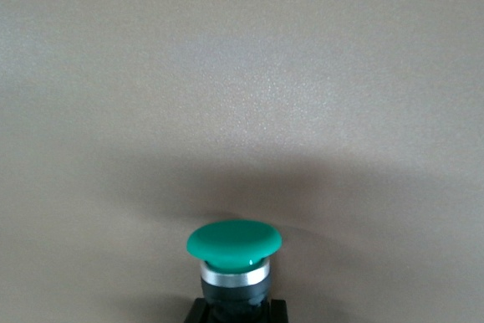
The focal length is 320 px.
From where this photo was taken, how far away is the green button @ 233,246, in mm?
Roughly 124 mm
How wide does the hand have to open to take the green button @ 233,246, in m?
Roughly 0.037 m
